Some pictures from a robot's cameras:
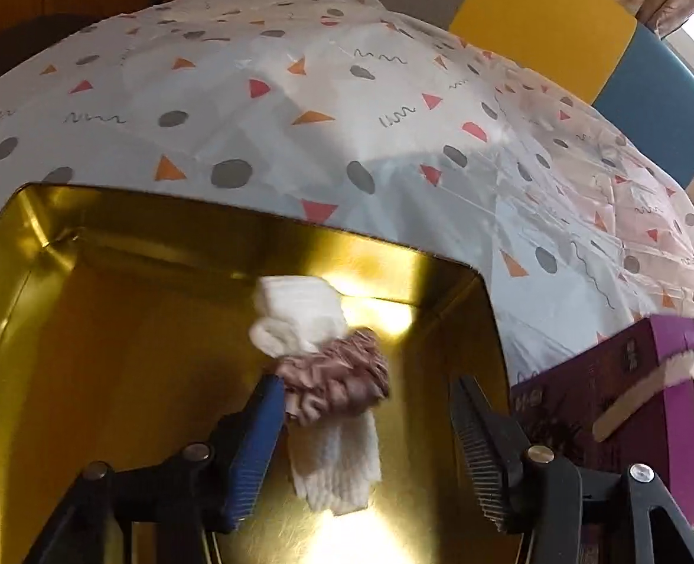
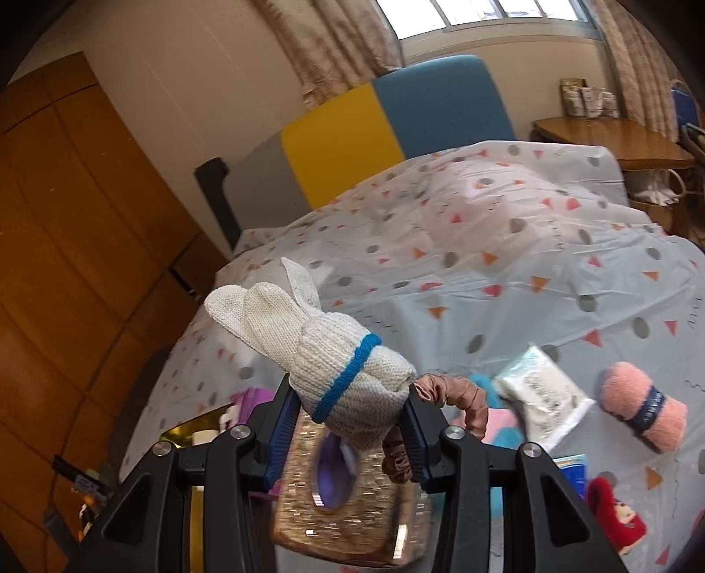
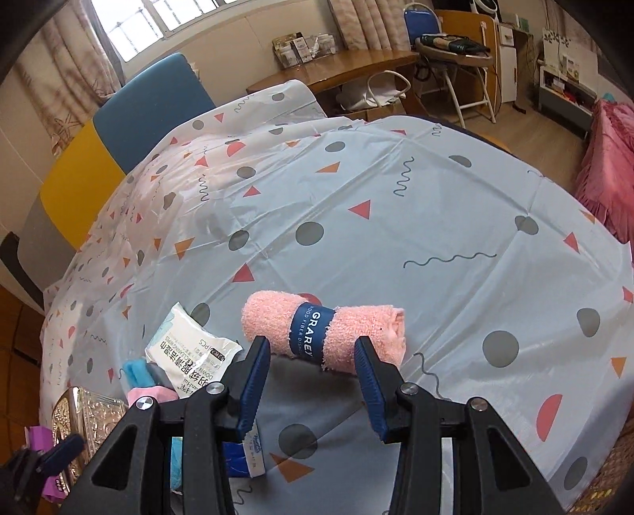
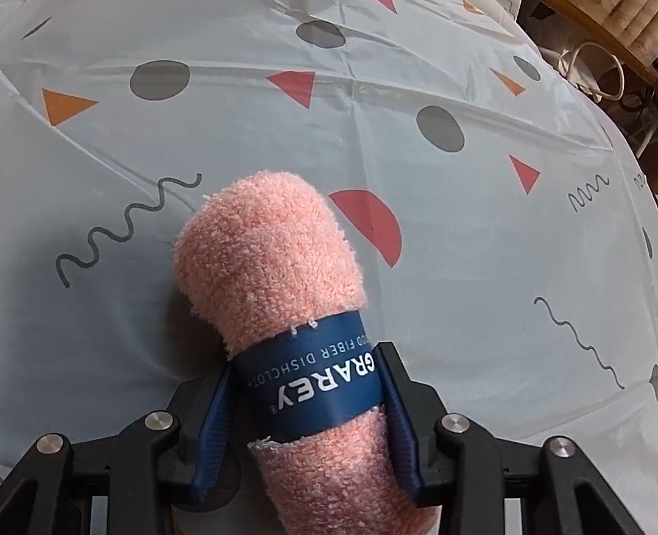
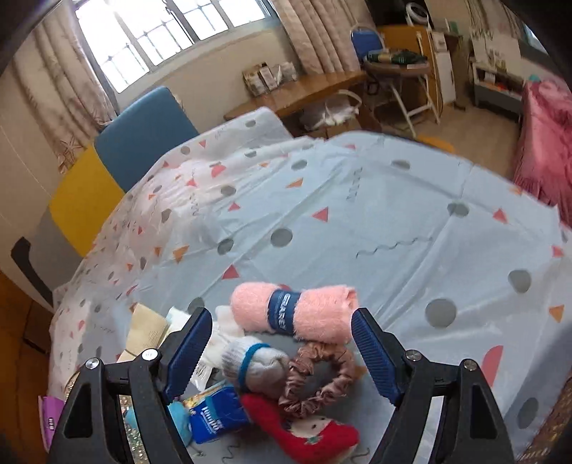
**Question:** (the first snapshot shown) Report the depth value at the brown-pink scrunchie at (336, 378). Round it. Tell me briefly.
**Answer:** Estimated at 15 cm.

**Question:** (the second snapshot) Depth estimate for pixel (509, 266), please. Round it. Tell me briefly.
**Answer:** 34 cm, roughly.

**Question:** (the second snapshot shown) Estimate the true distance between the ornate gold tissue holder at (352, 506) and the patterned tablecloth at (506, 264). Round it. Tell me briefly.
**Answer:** Roughly 37 cm.

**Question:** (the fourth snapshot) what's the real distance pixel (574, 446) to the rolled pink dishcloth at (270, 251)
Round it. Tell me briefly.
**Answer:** The distance is about 10 cm.

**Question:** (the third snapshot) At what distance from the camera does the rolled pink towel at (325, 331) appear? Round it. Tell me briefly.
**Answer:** Roughly 15 cm from the viewpoint.

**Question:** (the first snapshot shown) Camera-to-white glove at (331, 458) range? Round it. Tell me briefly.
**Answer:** 15 cm, roughly.

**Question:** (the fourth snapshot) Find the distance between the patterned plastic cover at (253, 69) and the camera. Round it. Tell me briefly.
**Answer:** It's about 17 cm away.

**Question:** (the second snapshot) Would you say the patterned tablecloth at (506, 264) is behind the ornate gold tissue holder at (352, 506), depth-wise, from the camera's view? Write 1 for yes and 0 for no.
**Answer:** 1

